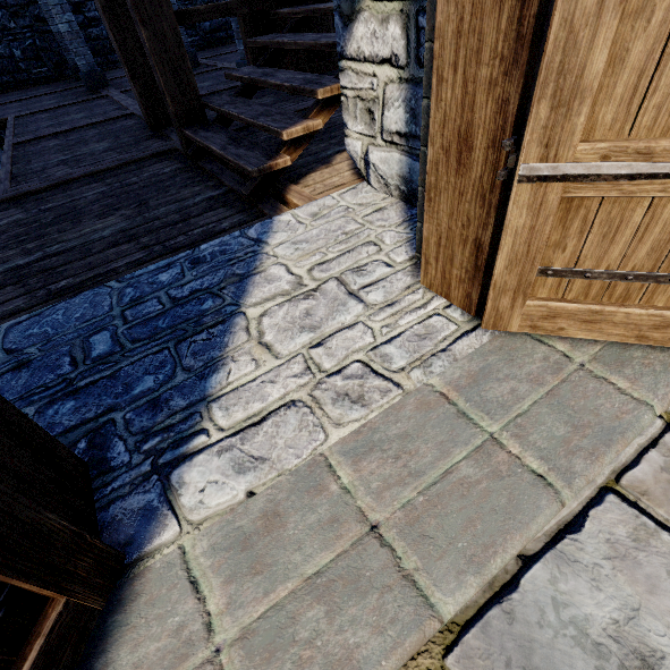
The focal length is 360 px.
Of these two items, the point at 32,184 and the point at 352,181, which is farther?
the point at 32,184

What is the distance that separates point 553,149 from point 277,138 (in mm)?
4069

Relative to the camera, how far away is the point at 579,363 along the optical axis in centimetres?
149

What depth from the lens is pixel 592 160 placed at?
105cm

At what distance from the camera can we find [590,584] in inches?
38.7

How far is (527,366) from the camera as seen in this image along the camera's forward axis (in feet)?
4.93

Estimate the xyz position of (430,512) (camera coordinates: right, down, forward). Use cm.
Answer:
(30, 56, 113)

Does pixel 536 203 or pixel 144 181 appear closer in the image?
pixel 536 203

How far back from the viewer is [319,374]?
1.61 meters

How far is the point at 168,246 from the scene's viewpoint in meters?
2.76

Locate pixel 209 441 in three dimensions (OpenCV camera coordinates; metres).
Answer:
(-0.50, 0.43, 1.43)

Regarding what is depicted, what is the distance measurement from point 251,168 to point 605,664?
311 cm

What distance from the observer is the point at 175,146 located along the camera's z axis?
461 centimetres

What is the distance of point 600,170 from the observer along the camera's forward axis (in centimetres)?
105

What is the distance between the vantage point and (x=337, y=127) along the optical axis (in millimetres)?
4475

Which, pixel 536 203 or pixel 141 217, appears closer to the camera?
pixel 536 203

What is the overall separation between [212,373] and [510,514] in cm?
131

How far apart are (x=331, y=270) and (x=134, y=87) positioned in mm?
4871

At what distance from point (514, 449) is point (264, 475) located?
0.88 metres

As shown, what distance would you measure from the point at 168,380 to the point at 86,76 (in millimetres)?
11323

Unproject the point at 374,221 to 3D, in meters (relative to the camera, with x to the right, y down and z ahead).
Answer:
(0.28, -0.79, 2.57)

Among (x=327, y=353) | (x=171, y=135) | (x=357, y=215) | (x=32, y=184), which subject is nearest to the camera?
(x=327, y=353)

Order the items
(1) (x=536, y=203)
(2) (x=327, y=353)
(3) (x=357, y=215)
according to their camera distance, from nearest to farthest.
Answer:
(1) (x=536, y=203), (2) (x=327, y=353), (3) (x=357, y=215)
